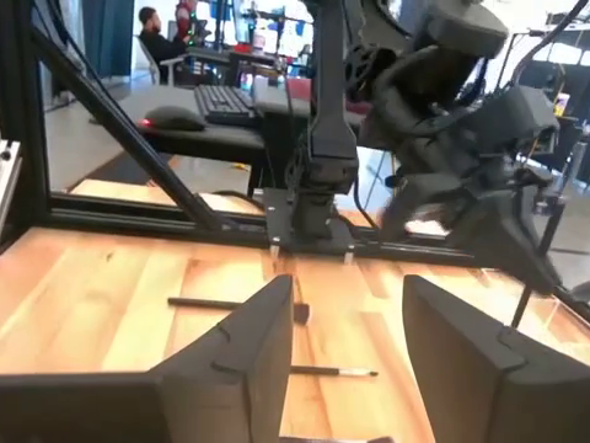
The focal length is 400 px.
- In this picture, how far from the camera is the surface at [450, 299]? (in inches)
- 3.4 in
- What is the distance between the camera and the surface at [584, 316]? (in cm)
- 52.1 cm
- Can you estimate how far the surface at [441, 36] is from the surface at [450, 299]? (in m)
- 0.256 m
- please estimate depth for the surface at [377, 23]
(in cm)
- 41.2 cm
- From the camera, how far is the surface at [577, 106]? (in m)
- 3.944 m
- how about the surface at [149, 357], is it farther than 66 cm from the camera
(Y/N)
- N
